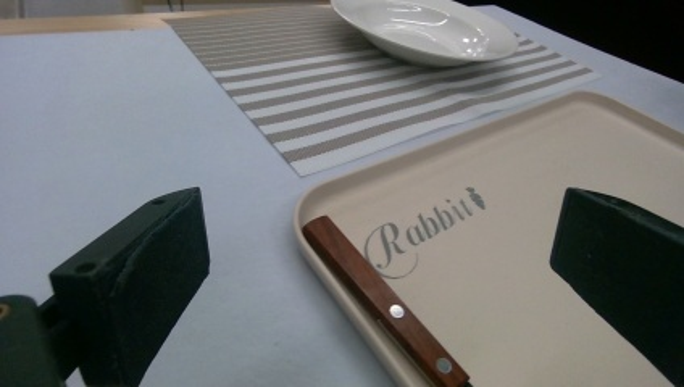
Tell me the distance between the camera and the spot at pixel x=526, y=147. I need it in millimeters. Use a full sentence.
From the viewpoint of this photo, the spot at pixel x=526, y=147 is 287 mm away.

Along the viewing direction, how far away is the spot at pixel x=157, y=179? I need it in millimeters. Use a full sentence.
The camera sees the spot at pixel x=157, y=179 at a depth of 204 mm.

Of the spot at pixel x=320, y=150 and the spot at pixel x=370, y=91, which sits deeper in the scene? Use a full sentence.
Of the spot at pixel x=320, y=150 and the spot at pixel x=370, y=91, the more remote from the camera is the spot at pixel x=370, y=91.

